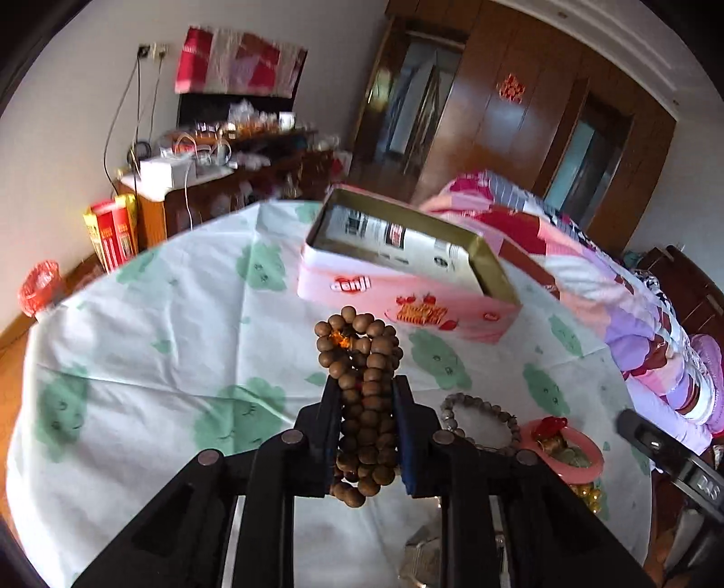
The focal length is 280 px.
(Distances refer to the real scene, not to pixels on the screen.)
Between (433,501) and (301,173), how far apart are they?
1.816 metres

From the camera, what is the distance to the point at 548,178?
2108 millimetres

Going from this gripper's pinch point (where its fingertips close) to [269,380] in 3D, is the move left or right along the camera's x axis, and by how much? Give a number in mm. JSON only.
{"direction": "left", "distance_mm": 57}

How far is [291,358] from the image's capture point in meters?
0.176

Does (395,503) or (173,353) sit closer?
(395,503)

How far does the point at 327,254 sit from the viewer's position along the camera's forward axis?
194 mm

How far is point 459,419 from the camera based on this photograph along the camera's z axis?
0.175 meters

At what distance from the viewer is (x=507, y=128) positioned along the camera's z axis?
213.8 cm

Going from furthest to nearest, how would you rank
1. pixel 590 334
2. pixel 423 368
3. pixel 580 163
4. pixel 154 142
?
pixel 580 163 > pixel 154 142 > pixel 590 334 > pixel 423 368

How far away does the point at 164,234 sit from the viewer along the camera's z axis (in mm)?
850

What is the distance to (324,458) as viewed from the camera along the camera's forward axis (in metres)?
0.071

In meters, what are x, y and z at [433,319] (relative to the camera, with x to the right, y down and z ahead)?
(0.058, 0.006, 0.229)

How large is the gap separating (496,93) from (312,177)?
85.59 inches

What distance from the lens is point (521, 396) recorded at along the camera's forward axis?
0.665ft

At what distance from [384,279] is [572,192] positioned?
3986 millimetres

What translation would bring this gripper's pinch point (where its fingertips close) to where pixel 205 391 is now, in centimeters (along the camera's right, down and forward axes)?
(-9.2, 1.1, 0.7)

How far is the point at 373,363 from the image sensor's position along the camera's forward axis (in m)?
0.111

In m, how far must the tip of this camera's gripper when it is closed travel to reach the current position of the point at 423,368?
0.085

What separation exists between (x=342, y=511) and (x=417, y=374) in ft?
0.362

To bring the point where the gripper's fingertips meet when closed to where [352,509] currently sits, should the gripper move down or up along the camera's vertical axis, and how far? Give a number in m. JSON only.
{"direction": "down", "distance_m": 0.065}

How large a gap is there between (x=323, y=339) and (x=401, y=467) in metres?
0.060

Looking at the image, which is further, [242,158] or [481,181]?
[481,181]

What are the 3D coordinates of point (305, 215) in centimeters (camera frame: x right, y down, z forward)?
(-7.1, -11.8, 31.8)

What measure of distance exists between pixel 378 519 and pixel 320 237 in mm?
260

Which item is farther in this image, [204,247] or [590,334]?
[590,334]

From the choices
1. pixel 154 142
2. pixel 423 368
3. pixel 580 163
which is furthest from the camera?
pixel 580 163

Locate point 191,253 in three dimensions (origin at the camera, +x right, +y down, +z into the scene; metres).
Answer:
(-0.158, -0.053, 0.214)
